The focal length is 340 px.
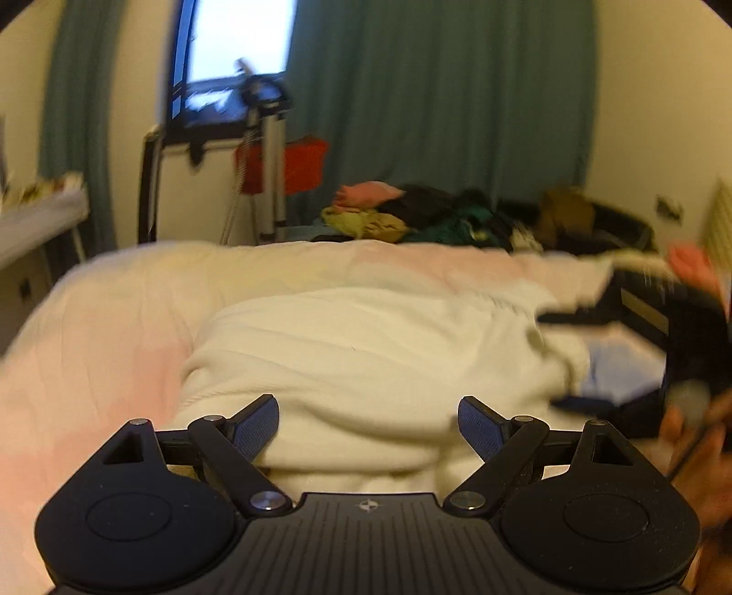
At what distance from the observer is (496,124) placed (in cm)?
141.5

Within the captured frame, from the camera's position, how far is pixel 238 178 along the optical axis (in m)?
1.029

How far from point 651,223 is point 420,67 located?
1.389 meters

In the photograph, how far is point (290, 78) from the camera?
122.8 centimetres

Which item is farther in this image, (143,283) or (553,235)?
(553,235)

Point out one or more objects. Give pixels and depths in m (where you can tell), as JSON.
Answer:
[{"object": "white desk", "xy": [32, 215]}, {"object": "red cloth", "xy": [304, 166], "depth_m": 1.132}, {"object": "cream-white garment", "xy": [366, 357]}]

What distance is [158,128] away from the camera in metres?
0.760

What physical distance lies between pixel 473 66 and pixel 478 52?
86mm

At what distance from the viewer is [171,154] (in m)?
1.385

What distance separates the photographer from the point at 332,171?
1.480 metres

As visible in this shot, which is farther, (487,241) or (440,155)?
(440,155)

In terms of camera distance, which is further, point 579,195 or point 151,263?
point 579,195

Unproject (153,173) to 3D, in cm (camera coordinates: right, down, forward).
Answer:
(-63.1, -42.7, 79.1)

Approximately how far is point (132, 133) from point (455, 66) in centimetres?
167.2

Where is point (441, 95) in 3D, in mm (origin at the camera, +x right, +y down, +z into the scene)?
(342, -1059, 1347)

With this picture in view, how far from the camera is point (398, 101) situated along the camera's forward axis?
1.355 metres

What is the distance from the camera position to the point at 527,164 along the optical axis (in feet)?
5.016

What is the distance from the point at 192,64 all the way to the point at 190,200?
80.4 cm
